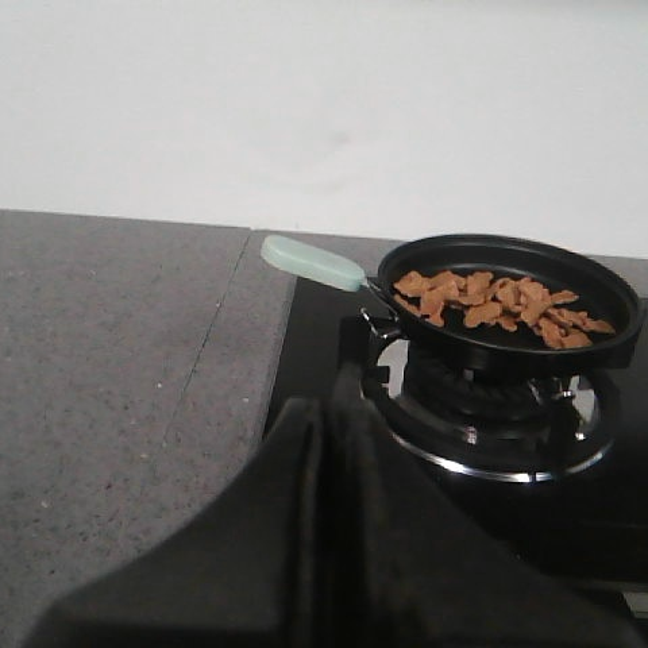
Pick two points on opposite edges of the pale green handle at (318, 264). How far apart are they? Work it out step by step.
True size ~ 6.5 cm
Edge pixels: (262, 246), (365, 280)
Size in pixels = sqrt((365 - 262)**2 + (280 - 246)**2) = 108 px
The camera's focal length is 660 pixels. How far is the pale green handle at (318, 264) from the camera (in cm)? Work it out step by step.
Depth = focal length * true size / size in pixels = 660 * 6.5 / 108 = 39.7 cm
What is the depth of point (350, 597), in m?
0.079
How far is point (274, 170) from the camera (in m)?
0.681
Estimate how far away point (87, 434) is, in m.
0.415
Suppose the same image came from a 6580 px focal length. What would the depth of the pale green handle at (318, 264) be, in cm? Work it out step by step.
Depth = focal length * true size / size in pixels = 6580 * 6.5 / 108 = 396.0 cm
